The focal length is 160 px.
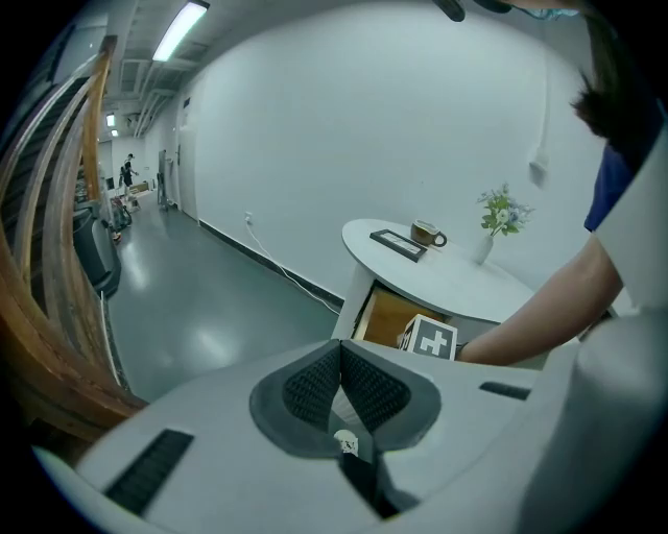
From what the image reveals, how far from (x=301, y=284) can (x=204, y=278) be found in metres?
0.863

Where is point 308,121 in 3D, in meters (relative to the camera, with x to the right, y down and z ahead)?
(-0.164, -0.859, 0.734)

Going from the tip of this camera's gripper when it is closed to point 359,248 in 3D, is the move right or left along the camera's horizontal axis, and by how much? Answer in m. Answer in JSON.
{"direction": "right", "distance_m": 0.048}

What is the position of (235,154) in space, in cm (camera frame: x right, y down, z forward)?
(-87.2, -96.4, 106.0)

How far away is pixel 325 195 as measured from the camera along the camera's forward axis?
900 millimetres

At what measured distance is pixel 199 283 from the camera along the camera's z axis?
1.075 metres

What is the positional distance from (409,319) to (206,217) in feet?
7.874

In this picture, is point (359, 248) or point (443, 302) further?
point (359, 248)

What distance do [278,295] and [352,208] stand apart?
871mm

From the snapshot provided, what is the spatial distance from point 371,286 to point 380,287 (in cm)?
3.1

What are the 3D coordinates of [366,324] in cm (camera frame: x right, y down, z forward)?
(7.0, 13.6, 34.5)

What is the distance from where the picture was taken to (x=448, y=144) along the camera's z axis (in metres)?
0.523

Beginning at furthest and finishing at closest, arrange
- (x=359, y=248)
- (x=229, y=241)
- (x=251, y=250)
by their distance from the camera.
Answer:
(x=229, y=241)
(x=251, y=250)
(x=359, y=248)

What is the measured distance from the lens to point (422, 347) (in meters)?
0.181

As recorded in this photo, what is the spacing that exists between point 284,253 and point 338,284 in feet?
1.697

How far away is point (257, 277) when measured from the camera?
1.312m

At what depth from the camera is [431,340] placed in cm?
18.7

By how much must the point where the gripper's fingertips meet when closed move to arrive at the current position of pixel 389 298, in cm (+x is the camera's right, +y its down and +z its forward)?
(15.1, 4.5, 33.9)

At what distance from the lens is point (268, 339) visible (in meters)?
0.899

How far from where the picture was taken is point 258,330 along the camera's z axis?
93.3 centimetres

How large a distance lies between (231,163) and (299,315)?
1455 millimetres

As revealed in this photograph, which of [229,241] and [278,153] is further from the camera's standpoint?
[229,241]

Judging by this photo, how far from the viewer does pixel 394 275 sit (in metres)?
0.301

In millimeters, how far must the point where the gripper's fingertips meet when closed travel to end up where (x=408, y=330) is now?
163

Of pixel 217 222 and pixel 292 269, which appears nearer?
pixel 292 269

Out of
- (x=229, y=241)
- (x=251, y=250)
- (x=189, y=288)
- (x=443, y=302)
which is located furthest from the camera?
(x=229, y=241)

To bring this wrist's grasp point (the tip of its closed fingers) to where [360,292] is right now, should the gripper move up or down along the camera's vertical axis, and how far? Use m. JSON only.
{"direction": "down", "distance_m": 0.032}
